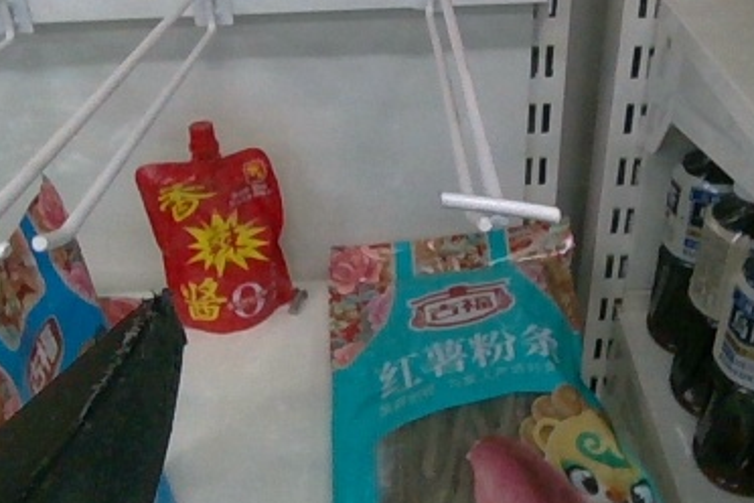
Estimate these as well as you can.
Q1. Reading the picture downward from its upper edge, which comes last, the teal noodle packet located at column 489, row 493 or the red pouch?
A1. The teal noodle packet

Q2. If this photo were flipped left to right, which half would the red pouch appear in, right or left?
A2. Right

Q3. Loading items starting from the right side of the image, is the red pouch loaded after or before the teal noodle packet located at column 489, row 493?
A3. After

